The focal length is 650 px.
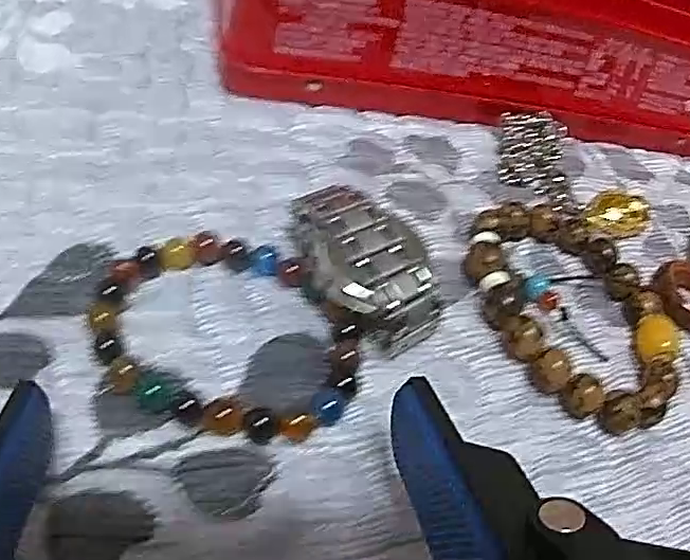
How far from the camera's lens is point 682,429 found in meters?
0.16

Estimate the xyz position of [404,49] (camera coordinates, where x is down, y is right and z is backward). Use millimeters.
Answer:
(-81, 23, -222)

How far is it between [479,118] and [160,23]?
14.1 centimetres

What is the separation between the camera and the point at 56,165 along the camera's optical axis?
0.585 ft

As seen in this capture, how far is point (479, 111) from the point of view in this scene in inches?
9.70

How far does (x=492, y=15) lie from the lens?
0.710ft

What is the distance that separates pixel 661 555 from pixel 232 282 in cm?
12.0

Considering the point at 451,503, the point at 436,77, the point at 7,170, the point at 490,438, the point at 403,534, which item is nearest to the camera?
the point at 451,503

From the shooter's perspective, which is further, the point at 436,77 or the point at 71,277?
the point at 436,77

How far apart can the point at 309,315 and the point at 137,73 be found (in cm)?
12.5

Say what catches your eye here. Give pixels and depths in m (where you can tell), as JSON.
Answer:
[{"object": "metal watch", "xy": [364, 264], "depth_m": 0.154}, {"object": "coloured bead bracelet", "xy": [221, 332]}]

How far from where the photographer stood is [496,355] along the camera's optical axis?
0.17 m

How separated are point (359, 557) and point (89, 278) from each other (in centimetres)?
9.2

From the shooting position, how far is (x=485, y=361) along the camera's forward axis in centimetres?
16.5

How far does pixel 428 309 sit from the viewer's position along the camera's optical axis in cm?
15.6

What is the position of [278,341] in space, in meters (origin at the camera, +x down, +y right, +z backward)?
(0.015, -0.015, -0.153)

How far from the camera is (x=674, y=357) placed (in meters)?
0.17

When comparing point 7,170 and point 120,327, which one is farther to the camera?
point 7,170
